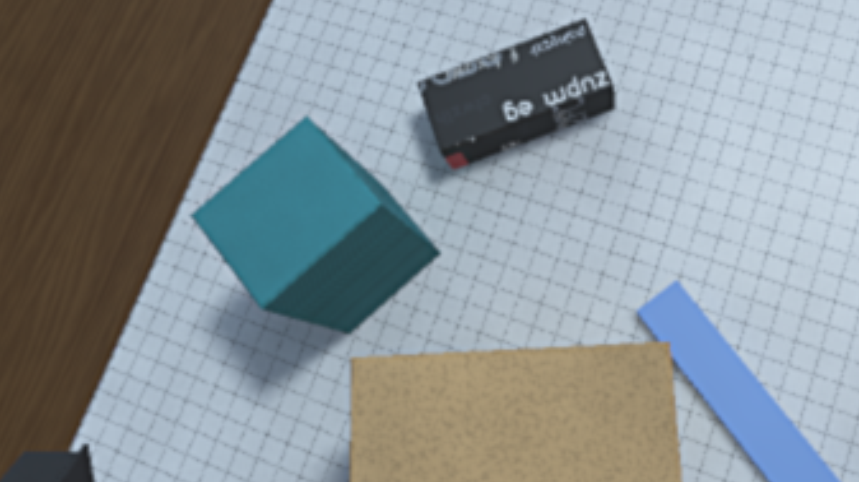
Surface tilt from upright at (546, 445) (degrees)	90
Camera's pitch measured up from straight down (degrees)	17
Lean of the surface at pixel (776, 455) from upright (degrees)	90
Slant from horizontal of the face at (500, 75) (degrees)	0
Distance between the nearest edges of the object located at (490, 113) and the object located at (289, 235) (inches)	0.9
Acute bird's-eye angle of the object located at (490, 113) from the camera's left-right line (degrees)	18
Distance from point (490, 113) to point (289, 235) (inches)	3.6
